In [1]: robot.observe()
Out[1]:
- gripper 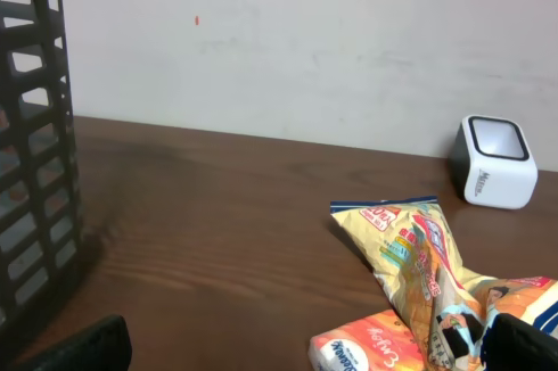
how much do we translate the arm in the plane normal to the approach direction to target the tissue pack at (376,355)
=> 4.8 centimeters right, 12.3 centimeters down
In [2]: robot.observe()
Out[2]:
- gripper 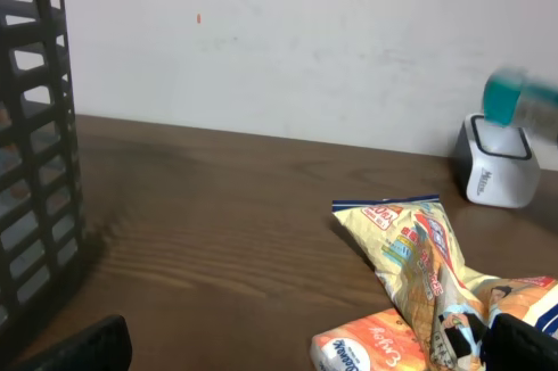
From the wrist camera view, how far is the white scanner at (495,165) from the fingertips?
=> approximately 44.1 centimeters
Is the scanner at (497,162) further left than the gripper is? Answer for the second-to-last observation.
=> no
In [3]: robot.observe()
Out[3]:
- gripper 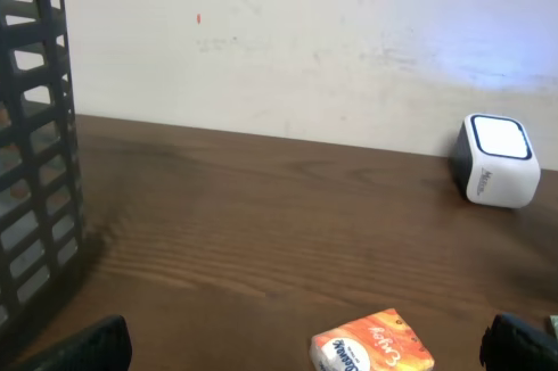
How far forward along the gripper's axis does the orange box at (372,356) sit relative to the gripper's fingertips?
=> approximately 10.3 centimeters
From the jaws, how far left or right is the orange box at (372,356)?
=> 4.6 centimeters right
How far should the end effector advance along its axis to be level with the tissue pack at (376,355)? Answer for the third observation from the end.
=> approximately 10.3 centimeters
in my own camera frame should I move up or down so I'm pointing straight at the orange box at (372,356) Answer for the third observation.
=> down
